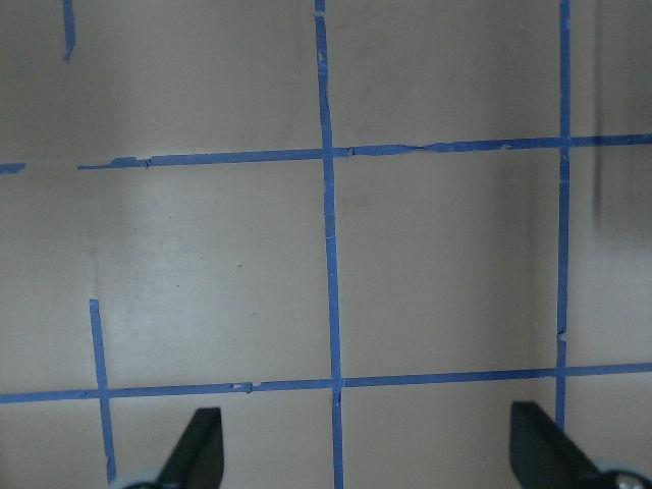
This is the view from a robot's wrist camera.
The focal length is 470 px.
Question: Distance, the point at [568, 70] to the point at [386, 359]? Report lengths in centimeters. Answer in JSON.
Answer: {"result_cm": 34.3}

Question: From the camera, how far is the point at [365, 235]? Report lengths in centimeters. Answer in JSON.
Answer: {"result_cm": 48.0}

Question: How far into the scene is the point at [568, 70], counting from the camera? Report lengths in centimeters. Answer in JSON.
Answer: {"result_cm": 46.3}

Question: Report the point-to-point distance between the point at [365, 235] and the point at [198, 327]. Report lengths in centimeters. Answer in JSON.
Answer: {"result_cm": 19.7}

